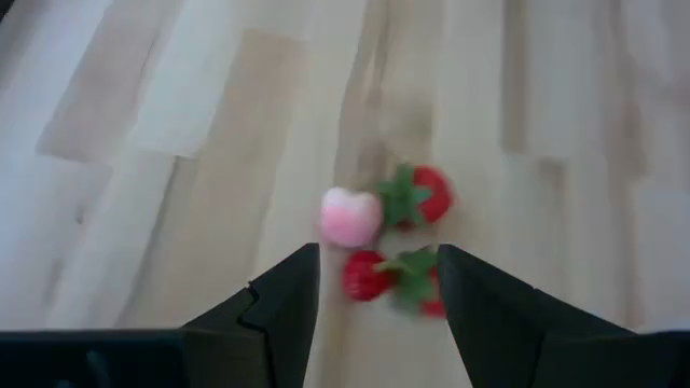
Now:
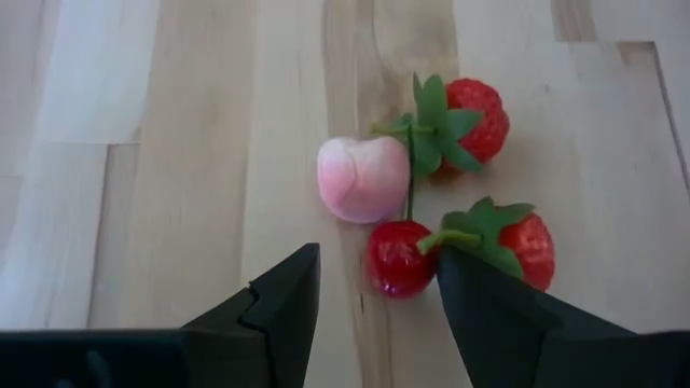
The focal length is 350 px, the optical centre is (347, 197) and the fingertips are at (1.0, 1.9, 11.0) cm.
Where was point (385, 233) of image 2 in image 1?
[359, 256]
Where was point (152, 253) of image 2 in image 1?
[191, 243]
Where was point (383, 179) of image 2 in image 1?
[363, 221]
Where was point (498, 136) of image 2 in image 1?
[443, 207]
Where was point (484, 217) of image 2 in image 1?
[420, 259]
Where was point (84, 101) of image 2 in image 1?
[166, 122]
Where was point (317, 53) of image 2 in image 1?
[336, 121]
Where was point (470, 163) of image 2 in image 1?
[422, 221]
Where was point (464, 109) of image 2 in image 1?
[423, 186]
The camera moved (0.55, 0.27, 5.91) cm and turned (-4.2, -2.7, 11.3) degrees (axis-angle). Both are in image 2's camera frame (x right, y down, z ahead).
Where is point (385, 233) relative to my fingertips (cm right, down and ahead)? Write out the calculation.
In image 1: (359, 256)
Lens distortion: small
With the camera's turn undone = (359, 256) rotated by (4.2, 2.7, -11.3) degrees = (384, 225)
Disparity in y = 225 - 233 = -8 px, too small to triangulate
Depth ≈ 11.4 cm
Right of the camera = (x - centre x) * depth / focal length = (385 - 347) * 11.4 / 350 = 1.2 cm
Down from the camera = (y - centre y) * depth / focal length = (233 - 197) * 11.4 / 350 = 1.2 cm
From the fingertips = (right, down, depth) - fingertips = (1.2, 1.2, 11.4) - (1.0, 1.9, 11.0) = (0.2, -0.7, 0.4) cm
Between the fingers? maybe
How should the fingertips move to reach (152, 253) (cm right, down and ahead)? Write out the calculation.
In image 1: (191, 243)
Lens distortion: small
With the camera's turn undone = (191, 243) rotated by (4.2, 2.7, -11.3) degrees = (221, 244)
Disparity in x = 221 - 152 = 69 px
Pixels from centre = 221 - 347 = -126 px
Depth = (focal length * move right - pixels from centre * move ahead) / disparity = (350 * 0.55 - (-126) * 5.91) / 69 = (192.5 - (-744.66)) / 69 = 937.16 / 69 = 13.6 cm
Right of the camera = (x - centre x) * depth / focal length = (152 - 347) * 13.6 / 350 = -7.6 cm
Down from the camera = (y - centre y) * depth / focal length = (253 - 197) * 13.6 / 350 = 2.2 cm
From the fingertips = (right, down, depth) - fingertips = (-7.6, 2.2, 13.6) - (1.0, 1.9, 11.0) = (-8.6, 0.3, 2.6) cm
Between the fingers? no
